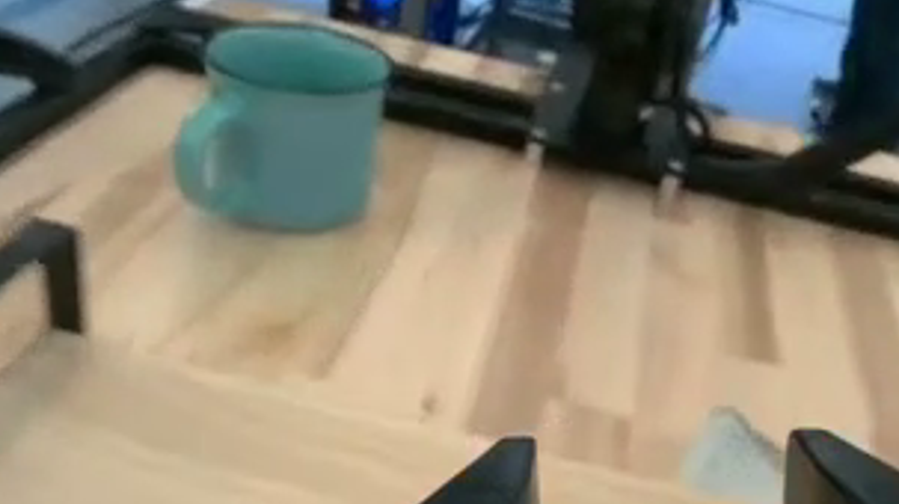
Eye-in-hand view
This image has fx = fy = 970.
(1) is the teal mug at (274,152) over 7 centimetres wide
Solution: Yes.
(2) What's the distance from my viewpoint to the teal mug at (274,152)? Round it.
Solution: 55 centimetres.
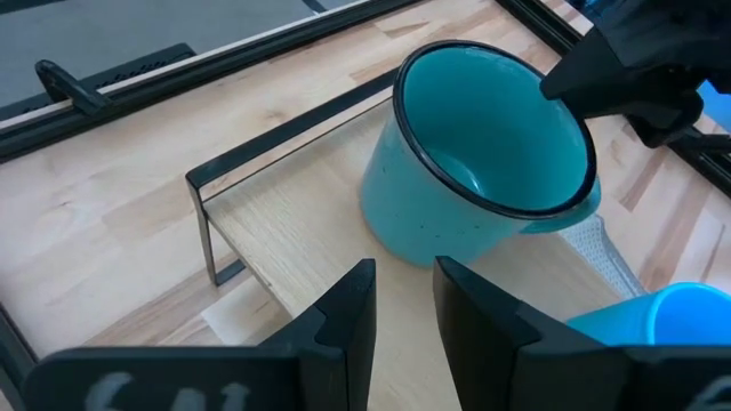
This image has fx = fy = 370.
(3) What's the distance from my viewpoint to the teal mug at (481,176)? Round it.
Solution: 24 centimetres.
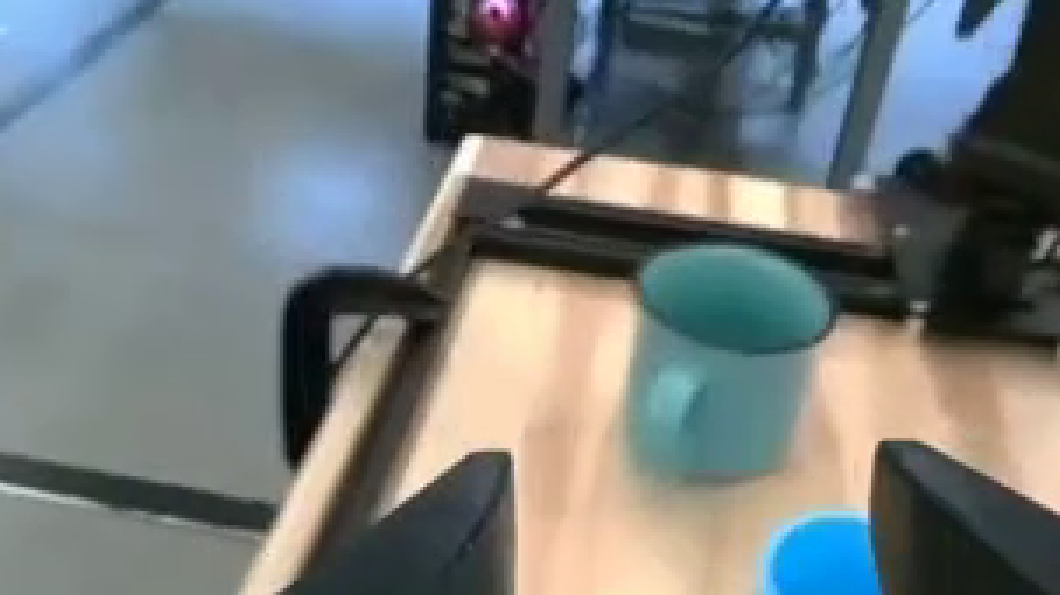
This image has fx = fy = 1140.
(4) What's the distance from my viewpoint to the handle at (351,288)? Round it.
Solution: 68 centimetres.
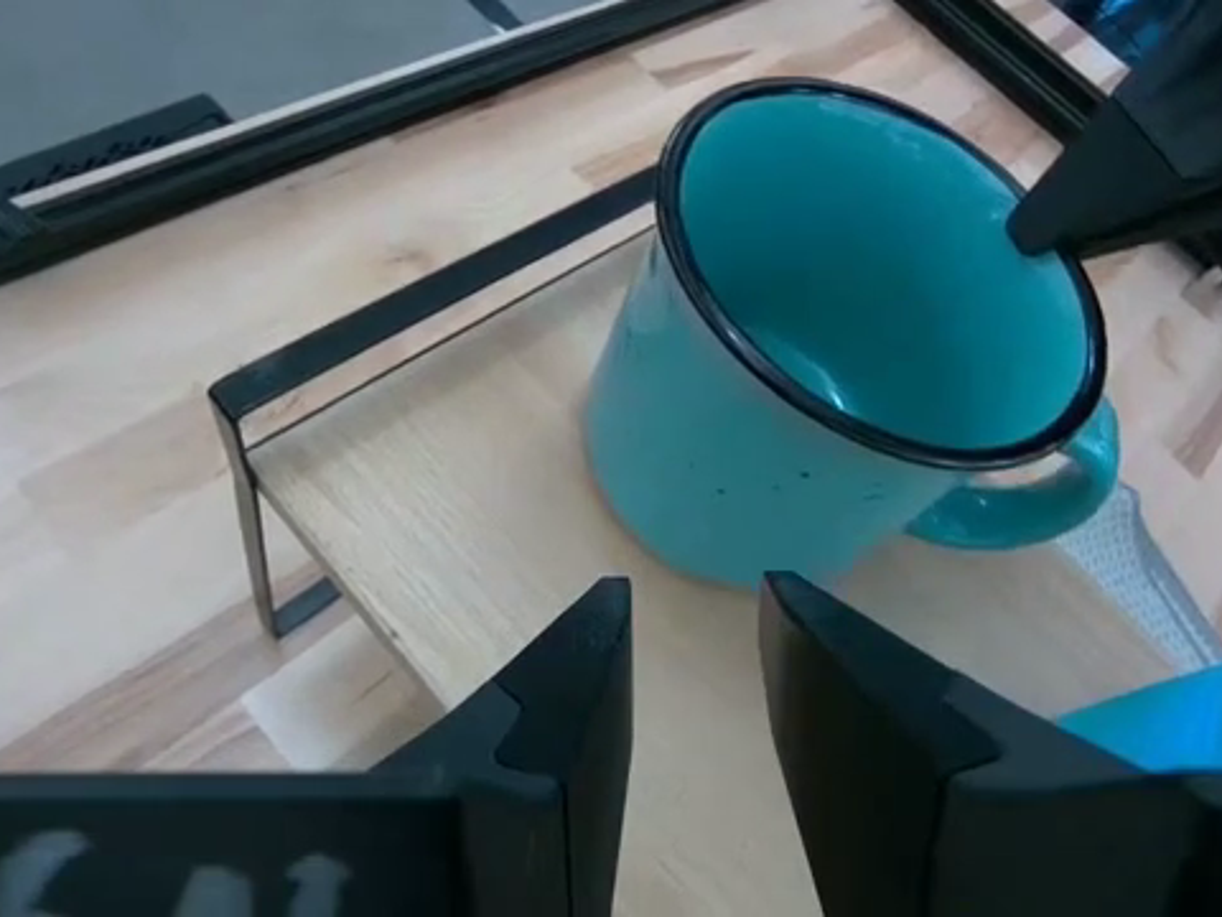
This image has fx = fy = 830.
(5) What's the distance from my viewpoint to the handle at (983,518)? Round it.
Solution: 23 centimetres.
